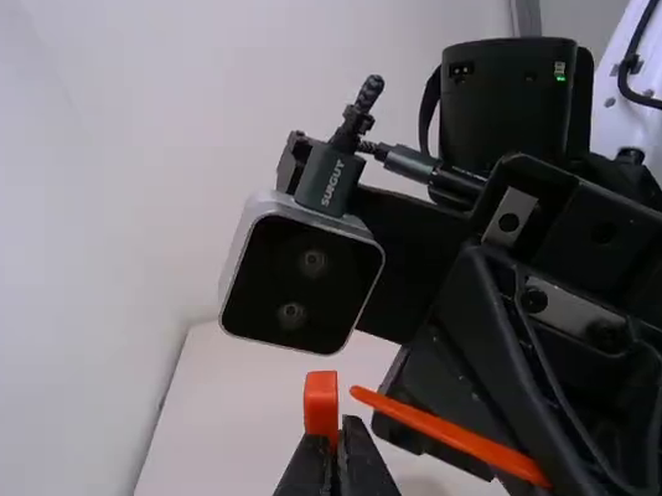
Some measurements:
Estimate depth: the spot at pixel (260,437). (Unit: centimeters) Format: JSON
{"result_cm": 66.2}

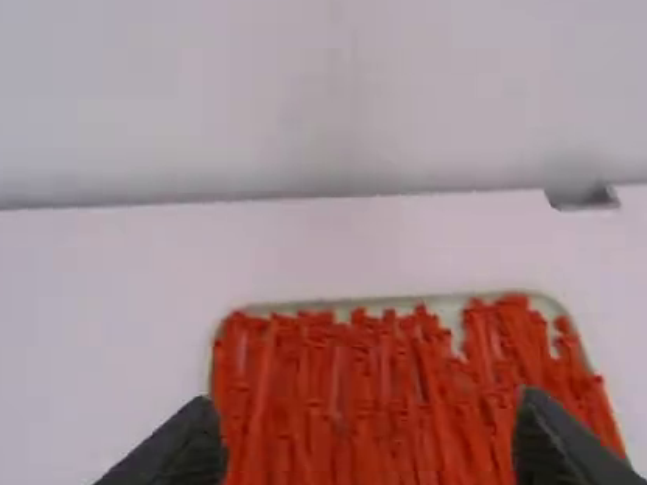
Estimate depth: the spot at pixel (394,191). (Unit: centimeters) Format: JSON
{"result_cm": 58.3}

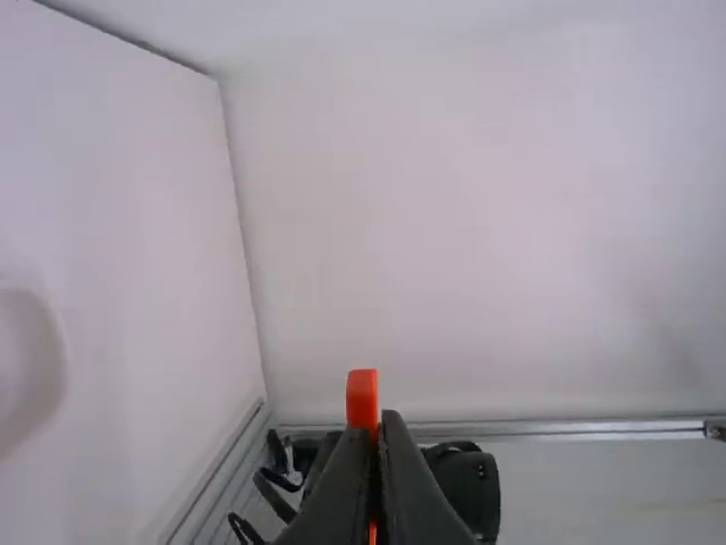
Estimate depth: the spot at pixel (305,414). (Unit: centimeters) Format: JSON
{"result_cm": 103.6}

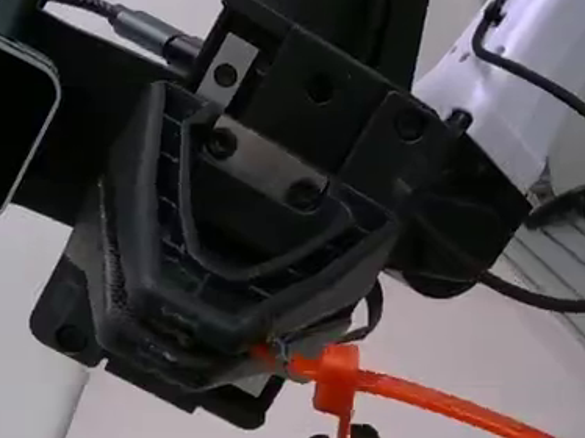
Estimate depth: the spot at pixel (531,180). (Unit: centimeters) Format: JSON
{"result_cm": 26.6}

